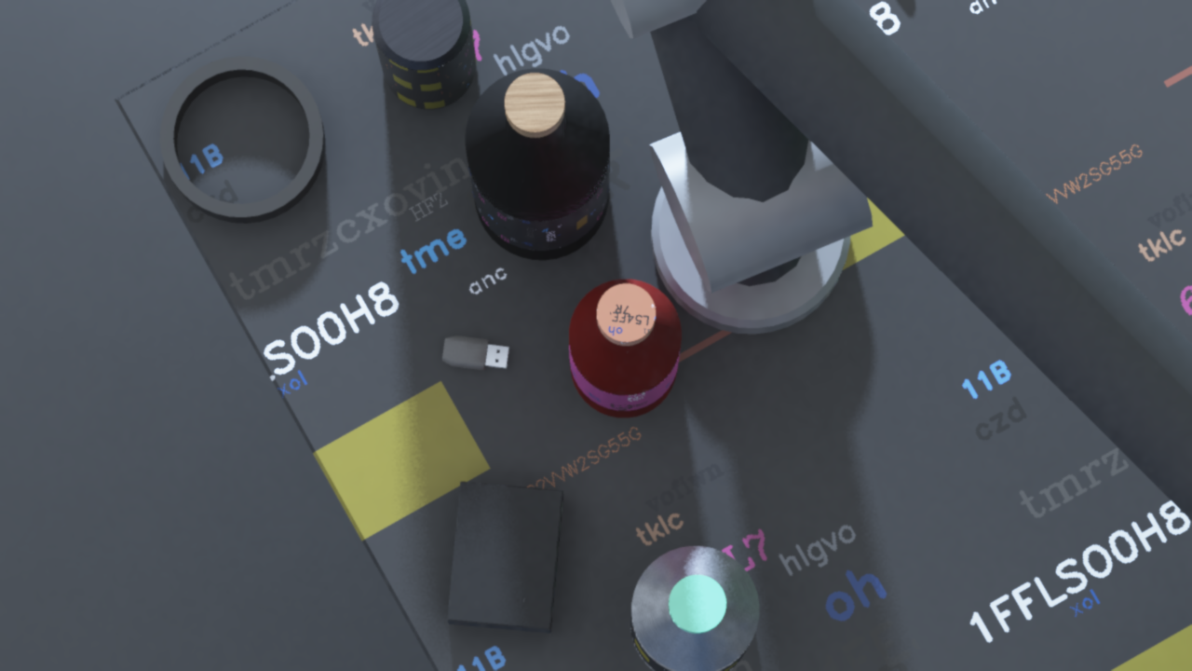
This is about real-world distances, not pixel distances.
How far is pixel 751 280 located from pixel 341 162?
0.247m

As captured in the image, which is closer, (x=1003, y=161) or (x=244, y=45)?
(x=1003, y=161)

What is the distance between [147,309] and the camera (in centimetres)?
345.8

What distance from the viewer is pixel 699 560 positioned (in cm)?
253.9

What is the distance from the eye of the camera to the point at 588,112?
248.7cm

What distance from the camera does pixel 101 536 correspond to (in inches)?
135.38

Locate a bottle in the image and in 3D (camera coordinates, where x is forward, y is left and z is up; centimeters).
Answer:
(624, 348), at (247.7, -1.5, -0.7)

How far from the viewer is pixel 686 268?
8.698 ft

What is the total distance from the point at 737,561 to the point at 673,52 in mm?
318

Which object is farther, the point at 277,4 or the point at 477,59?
the point at 277,4

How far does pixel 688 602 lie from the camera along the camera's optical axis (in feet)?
8.204

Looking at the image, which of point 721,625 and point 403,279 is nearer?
point 721,625

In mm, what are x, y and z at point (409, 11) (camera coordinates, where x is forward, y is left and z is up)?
(2568, 100, 173)

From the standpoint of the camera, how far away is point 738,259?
2.472 metres

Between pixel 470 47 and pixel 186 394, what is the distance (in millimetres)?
895

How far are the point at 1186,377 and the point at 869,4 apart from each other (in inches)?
15.13

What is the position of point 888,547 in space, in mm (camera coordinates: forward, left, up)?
(2668, -163, -118)

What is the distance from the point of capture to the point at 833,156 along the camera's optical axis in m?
2.367
